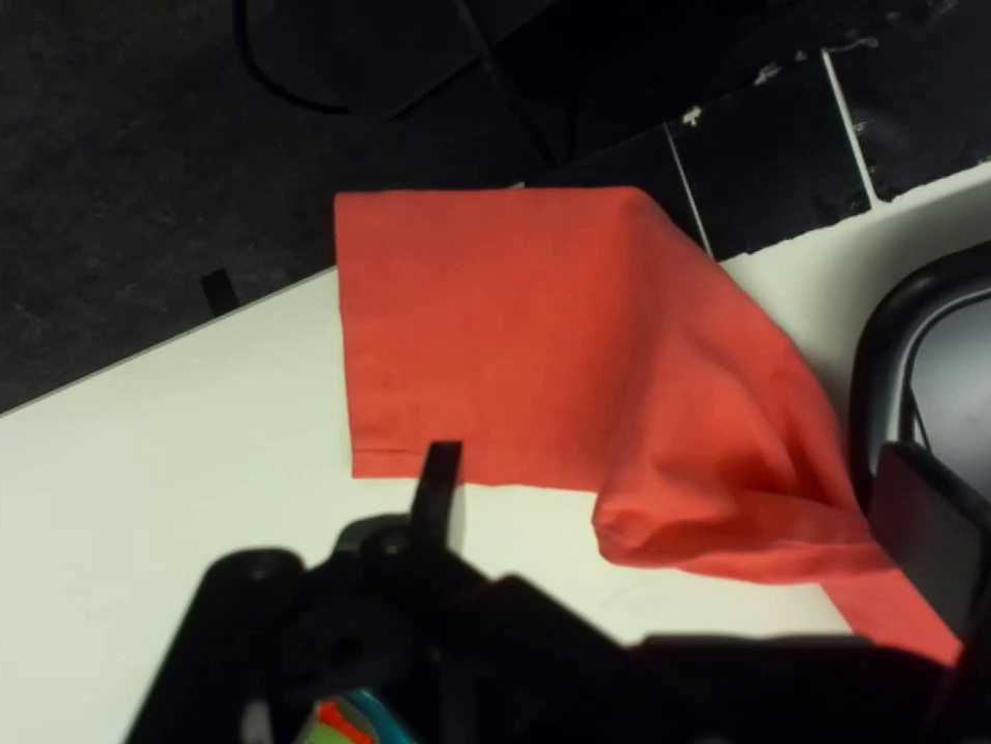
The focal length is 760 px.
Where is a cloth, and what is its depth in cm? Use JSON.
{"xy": [481, 336], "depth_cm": 27.3}
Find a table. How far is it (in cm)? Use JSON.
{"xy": [110, 443], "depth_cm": 32.3}
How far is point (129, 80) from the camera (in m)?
1.136
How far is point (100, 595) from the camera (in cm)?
34.7
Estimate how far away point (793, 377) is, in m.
0.236
